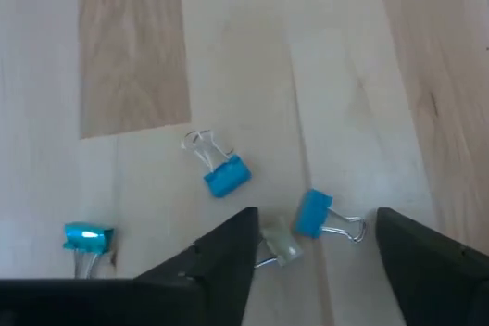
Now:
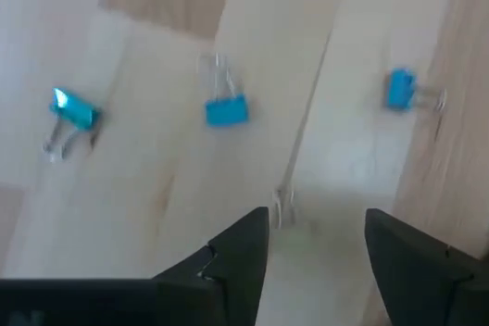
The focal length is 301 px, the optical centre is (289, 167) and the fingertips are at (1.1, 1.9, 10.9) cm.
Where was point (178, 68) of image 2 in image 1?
[167, 157]
